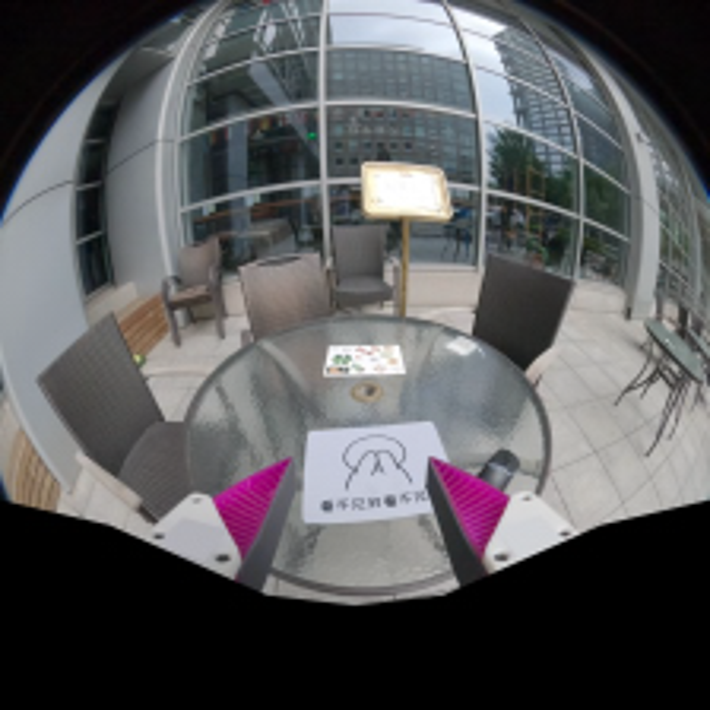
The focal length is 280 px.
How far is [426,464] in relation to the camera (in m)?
0.47

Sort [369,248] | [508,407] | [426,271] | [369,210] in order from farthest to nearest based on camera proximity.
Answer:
[426,271]
[369,248]
[369,210]
[508,407]

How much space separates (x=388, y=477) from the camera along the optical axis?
0.45 m

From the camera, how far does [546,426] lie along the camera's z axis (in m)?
0.51

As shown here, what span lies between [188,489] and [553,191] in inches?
171.50

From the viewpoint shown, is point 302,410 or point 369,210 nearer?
point 302,410

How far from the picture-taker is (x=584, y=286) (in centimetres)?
300.9

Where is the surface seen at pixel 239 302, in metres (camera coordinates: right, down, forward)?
(-1.408, -0.621, 3.113)

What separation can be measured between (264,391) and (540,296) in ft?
4.17

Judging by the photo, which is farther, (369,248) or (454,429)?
(369,248)

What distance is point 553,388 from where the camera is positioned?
175.6 cm

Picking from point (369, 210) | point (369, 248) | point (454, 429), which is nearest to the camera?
point (454, 429)

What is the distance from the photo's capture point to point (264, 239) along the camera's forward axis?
9.974 ft

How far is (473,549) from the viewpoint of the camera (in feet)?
0.22

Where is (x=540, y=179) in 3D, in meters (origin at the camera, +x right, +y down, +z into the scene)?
(2.408, -2.281, 2.404)

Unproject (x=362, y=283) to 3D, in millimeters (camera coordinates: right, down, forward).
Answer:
(67, -657, 2534)

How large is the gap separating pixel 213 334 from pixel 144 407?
189.8 cm

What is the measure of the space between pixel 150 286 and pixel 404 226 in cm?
302.9

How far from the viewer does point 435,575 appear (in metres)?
0.28

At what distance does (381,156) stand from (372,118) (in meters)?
0.51

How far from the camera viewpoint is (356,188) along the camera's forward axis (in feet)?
8.71

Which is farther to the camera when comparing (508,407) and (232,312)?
(232,312)

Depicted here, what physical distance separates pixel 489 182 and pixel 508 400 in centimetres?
316.1
